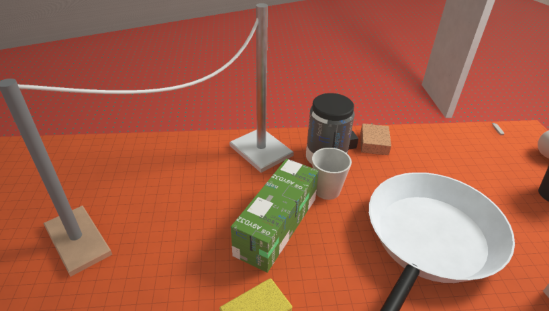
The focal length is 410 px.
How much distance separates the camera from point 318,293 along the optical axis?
633 mm

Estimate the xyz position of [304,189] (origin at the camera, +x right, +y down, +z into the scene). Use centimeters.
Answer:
(5.2, 5.9, 70.0)

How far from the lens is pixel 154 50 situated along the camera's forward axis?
9.151 ft

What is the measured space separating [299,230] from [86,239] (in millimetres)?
364

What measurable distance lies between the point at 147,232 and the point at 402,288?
433mm

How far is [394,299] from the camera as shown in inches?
22.12

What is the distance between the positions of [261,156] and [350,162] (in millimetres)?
200

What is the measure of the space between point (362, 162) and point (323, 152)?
0.14m

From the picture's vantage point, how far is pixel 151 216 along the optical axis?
0.75m

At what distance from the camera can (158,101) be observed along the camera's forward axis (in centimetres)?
229.6

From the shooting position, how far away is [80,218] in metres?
0.72

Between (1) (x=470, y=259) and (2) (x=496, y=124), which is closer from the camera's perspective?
(1) (x=470, y=259)

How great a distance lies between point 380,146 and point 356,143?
5.4cm

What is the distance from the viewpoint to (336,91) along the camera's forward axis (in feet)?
7.97

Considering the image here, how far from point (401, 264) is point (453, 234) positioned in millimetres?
130

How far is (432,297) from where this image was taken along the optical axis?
633 mm

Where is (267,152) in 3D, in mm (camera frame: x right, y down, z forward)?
(-15, -6, 873)

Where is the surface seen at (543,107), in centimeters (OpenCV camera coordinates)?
(155.5, -27.6, 234.5)

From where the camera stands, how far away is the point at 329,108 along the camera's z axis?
30.86 inches
